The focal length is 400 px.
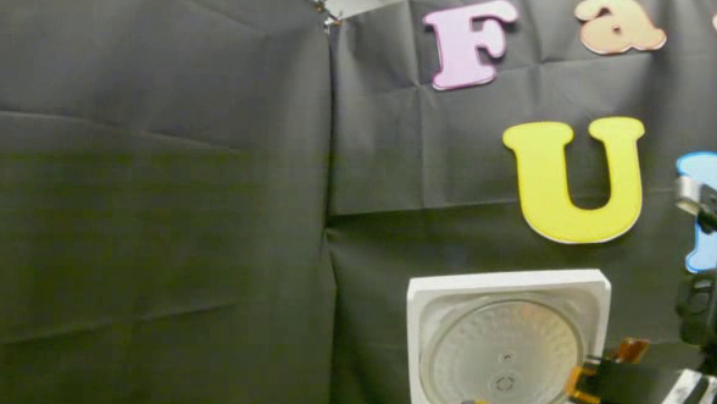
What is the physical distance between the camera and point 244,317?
0.844 meters

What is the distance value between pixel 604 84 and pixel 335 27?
954 millimetres

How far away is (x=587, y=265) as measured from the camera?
80.7cm

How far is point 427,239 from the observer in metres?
1.019

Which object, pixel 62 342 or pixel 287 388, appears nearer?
pixel 62 342

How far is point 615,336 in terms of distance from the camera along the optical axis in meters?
0.736

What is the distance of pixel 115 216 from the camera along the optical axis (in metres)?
0.635

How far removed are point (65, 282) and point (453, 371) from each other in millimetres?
654

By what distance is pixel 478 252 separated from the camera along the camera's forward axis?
949mm

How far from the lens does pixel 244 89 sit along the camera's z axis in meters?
0.956

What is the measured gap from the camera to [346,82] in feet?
4.123

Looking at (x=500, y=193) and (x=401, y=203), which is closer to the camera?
(x=500, y=193)

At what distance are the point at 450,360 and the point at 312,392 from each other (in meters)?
0.673

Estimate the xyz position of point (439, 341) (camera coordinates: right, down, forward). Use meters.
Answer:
(0.102, 0.195, 0.449)

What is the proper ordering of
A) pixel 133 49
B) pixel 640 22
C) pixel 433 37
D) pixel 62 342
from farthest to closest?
pixel 433 37
pixel 640 22
pixel 133 49
pixel 62 342

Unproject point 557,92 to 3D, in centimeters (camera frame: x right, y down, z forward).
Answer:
(52.9, -34.8, 91.6)

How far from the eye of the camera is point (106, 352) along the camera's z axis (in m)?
0.561

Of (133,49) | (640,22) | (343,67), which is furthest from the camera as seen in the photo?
(343,67)

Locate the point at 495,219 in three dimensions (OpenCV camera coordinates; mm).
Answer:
(347, 45, 943)

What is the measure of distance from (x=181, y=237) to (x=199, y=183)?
143mm

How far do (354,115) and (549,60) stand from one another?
62.5 cm

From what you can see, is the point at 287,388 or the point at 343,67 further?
the point at 343,67

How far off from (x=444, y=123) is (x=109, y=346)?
1019 mm
